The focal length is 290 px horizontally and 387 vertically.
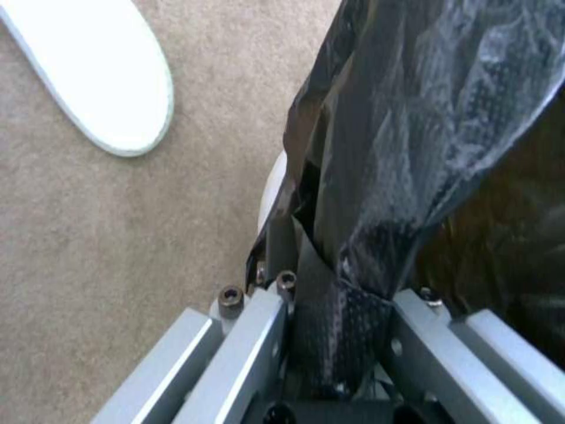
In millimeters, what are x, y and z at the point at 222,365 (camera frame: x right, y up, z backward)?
(-14, -27, -68)

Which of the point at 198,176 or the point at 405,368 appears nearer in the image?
the point at 405,368

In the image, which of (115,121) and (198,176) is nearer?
(115,121)

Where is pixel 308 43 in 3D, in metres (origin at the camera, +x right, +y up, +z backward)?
(0.046, 0.219, -0.495)

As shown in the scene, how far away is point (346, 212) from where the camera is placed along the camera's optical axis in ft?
0.246

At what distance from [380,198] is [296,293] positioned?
0.125 ft

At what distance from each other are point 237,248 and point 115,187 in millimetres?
154

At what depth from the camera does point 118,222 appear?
1.044 feet

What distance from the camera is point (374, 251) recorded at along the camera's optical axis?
0.238ft

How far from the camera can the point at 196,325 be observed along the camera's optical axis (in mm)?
80

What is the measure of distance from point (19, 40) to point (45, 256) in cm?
16.2

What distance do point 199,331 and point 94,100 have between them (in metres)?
0.297

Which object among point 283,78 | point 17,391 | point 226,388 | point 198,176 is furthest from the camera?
point 283,78

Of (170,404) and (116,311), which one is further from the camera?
(116,311)

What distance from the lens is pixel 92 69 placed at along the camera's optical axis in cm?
28.9

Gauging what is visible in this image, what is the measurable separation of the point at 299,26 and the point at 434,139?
0.484 metres

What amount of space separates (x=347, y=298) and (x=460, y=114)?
4.2 centimetres

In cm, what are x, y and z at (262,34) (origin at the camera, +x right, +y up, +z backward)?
(-3.0, 21.0, -45.0)

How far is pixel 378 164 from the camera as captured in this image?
0.225 ft

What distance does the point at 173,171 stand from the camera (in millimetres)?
355

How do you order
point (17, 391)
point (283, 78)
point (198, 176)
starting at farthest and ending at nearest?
point (283, 78)
point (198, 176)
point (17, 391)

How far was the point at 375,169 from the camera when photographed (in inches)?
2.71

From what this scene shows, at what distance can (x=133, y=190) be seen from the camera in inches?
13.01
